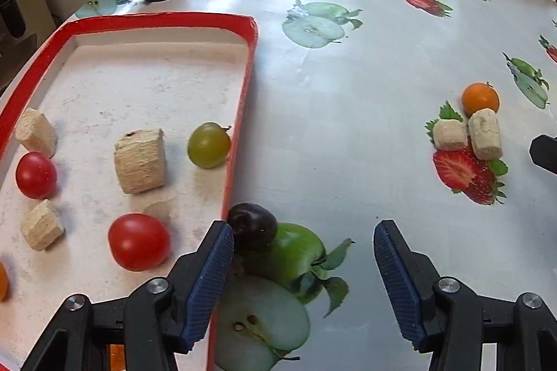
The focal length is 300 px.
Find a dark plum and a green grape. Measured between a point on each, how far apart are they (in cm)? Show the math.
Dark plum: pixel (251, 227), depth ≈ 14.2 cm
Green grape: pixel (207, 144), depth ≈ 16.9 cm
Offset across the image ≈ 5.0 cm
Depth offset = 16.9 - 14.2 = 2.7 cm
Total distance = √(offset across the image² + depth offset²) = √(5.0² + 2.7²) = 5.7 cm
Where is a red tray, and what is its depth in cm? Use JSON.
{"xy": [241, 102], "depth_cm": 17.9}
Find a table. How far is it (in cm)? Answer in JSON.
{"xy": [367, 63], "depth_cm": 25.6}
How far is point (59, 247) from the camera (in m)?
0.135
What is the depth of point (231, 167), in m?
0.154
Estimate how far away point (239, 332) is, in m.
0.133
